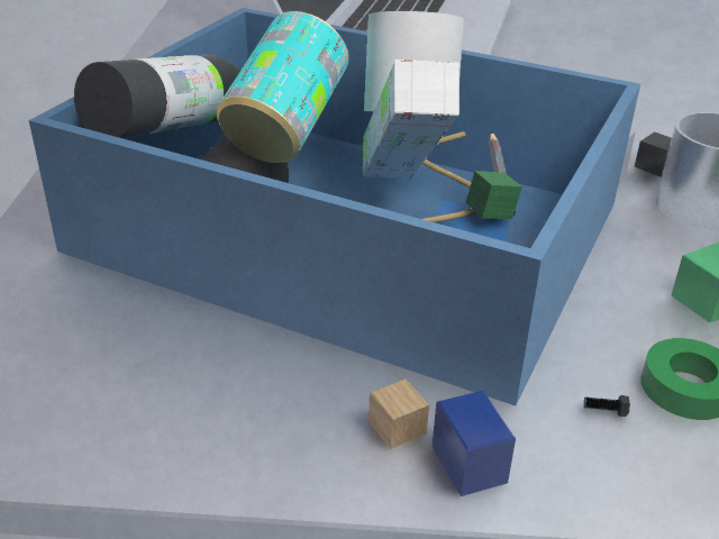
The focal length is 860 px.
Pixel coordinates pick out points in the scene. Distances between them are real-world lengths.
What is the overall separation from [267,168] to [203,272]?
0.413 ft

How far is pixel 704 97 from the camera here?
3.320ft

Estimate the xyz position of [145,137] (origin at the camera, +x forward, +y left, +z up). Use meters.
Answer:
(0.773, 0.192, 0.119)

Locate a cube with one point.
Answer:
(493, 194)

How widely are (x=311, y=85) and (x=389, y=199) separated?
0.495 feet

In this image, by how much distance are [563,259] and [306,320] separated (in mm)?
189

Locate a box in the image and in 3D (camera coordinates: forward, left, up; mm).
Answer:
[410,117], at (576, -34, 102)

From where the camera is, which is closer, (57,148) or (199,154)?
(57,148)

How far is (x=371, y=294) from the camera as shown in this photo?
0.59 metres

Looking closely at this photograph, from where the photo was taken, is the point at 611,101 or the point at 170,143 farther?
the point at 170,143

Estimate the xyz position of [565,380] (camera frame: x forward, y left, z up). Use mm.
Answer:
(605, -145, -78)

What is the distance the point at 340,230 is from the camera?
1.874ft

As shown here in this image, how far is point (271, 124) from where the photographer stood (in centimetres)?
67.3

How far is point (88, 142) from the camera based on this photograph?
63.6 centimetres

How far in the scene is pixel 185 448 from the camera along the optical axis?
1.789 feet

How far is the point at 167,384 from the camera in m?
0.59

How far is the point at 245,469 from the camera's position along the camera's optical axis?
1.745 ft

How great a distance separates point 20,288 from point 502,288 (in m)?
0.38

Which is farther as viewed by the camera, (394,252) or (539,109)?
(539,109)
